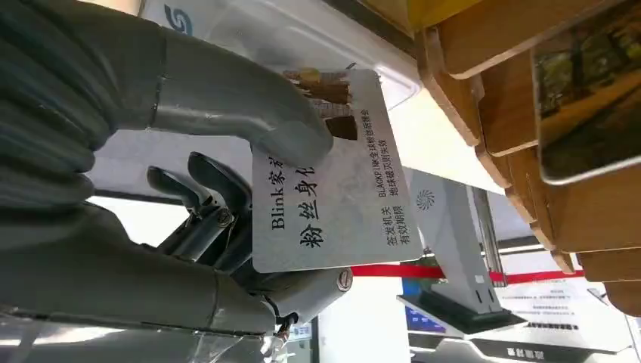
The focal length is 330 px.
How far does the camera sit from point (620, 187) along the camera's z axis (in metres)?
0.133

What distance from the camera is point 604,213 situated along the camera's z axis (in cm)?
13.4

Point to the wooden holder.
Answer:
[528, 113]

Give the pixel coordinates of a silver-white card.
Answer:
(332,188)

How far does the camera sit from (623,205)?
0.428 feet
